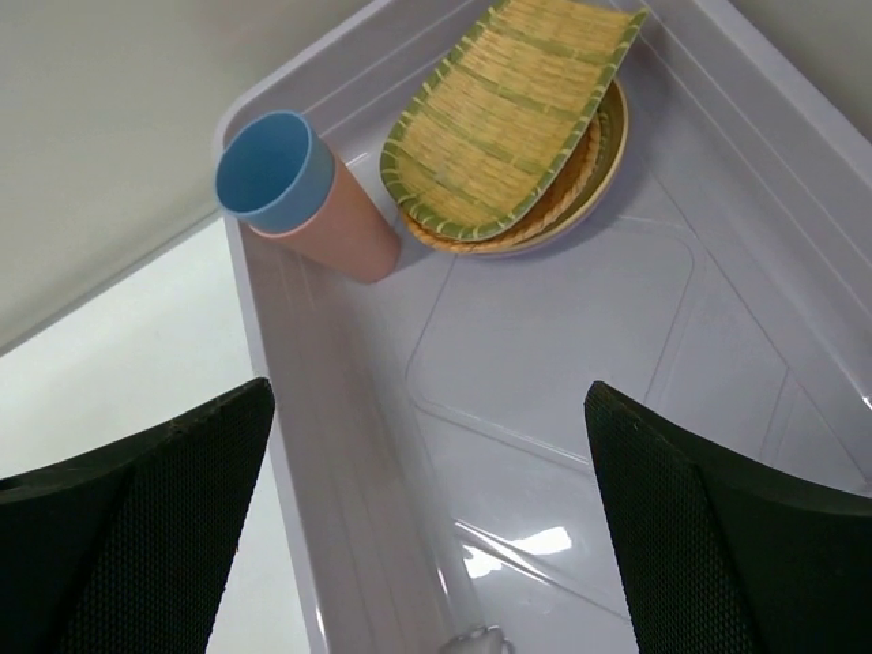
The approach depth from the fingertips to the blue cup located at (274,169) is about 28.0 cm.
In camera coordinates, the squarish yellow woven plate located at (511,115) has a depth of 44.3 cm.
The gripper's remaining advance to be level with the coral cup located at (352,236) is 24.6 cm.
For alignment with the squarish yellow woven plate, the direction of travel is right.
